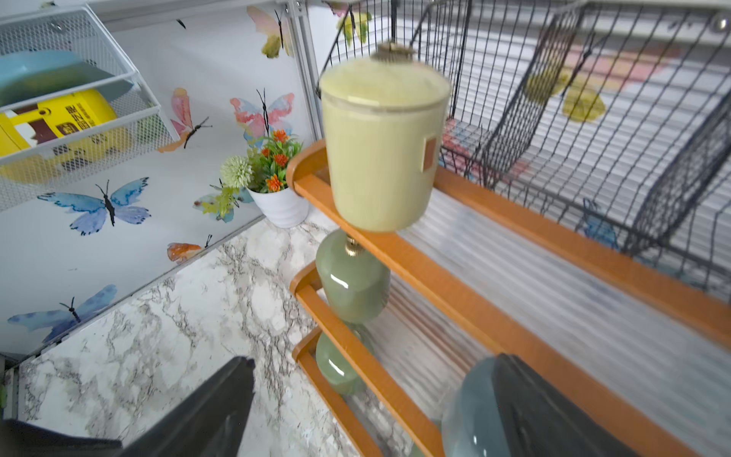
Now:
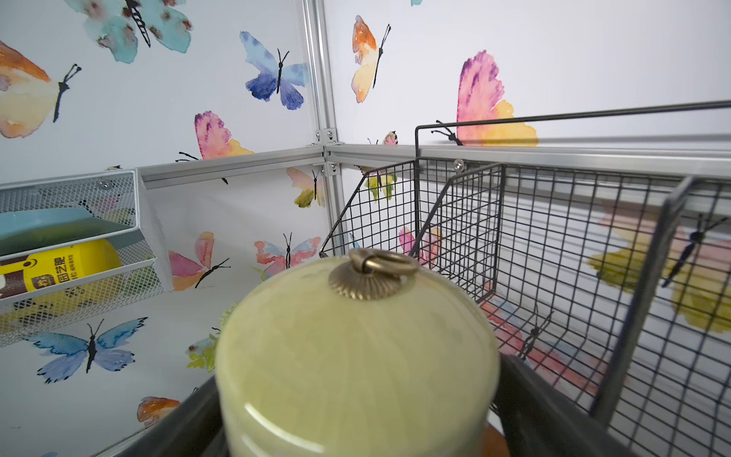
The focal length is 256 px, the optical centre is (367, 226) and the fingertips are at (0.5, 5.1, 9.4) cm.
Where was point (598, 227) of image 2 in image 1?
[529, 49]
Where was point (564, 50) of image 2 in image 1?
out of view
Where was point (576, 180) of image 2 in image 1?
[522, 6]
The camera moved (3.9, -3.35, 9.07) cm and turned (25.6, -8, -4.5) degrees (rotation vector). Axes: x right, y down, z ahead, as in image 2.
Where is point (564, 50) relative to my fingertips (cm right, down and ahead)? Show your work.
Match in image 1: out of view, so can't triangulate
Estimated depth ≈ 20.6 cm
Right of the camera ≈ 15.9 cm
Down from the camera ≈ -13.3 cm
From the fingertips = (right, down, depth) - fingertips = (15.9, -13.3, 20.6) - (0.5, 5.1, 9.4) = (15.4, -18.4, 11.2) cm
Would closing now pinch that exact spot? no
